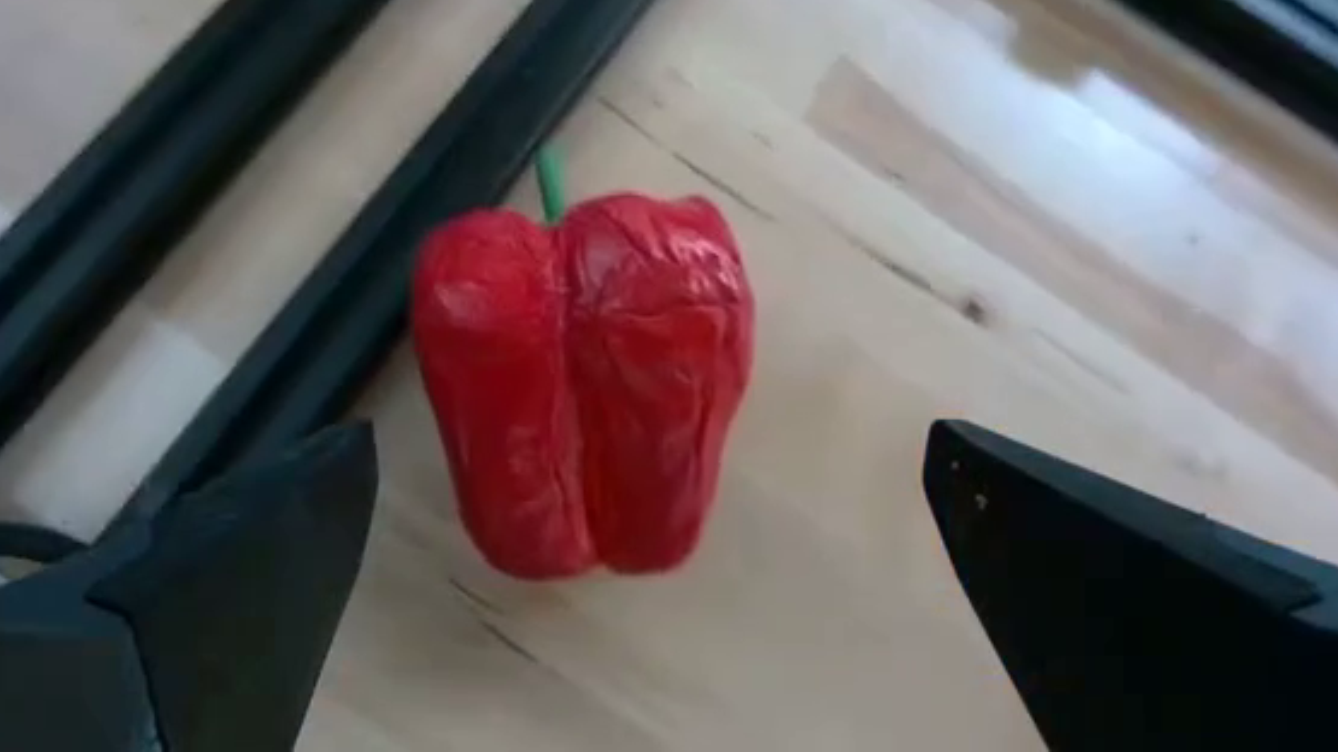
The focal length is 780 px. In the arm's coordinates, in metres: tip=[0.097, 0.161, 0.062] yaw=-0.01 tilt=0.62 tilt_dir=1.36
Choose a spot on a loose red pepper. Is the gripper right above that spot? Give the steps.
Loose red pepper: pixel (587, 377)
Where the gripper would land: (621, 476)
Error right in the picture ≈ -0.007 m
Error up in the picture ≈ 0.017 m
Picture right, in the arm's axes = (cos(yaw), sin(yaw)) = (cos(-0.01), sin(-0.01)) = (1.000, -0.010)
Picture up, in the arm's axes = (-sin(yaw), cos(yaw)) = (0.010, 1.000)
Move = error right × picture right + error up × picture up = -0.007 × (1.000, -0.010) + 0.017 × (0.010, 1.000) = (-0.007, 0.017) m
Goal = tip + move = (0.097, 0.161) + (-0.007, 0.017) = (0.090, 0.178) m
Distance to move = √((-0.007)² + 0.017²) = 0.018 m
Lined up (within 0.02 m)? 0.018 < 0.02, so yes
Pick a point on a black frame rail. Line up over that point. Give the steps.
Black frame rail: pixel (459, 167)
Where the gripper would land: (621, 476)
Error right in the picture ≈ -0.033 m
Error up in the picture ≈ 0.074 m
Picture right, in the arm's axes = (cos(yaw), sin(yaw)) = (cos(-0.01), sin(-0.01)) = (1.000, -0.010)
Picture up, in the arm's axes = (-sin(yaw), cos(yaw)) = (0.010, 1.000)
Move = error right × picture right + error up × picture up = -0.033 × (1.000, -0.010) + 0.074 × (0.010, 1.000) = (-0.032, 0.074) m
Goal = tip + move = (0.097, 0.161) + (-0.032, 0.074) = (0.065, 0.235) m
Distance to move = √((-0.032)² + 0.074²) = 0.081 m
Lined up to begin with (within 0.02 m)? 0.081 ≥ 0.02, so no
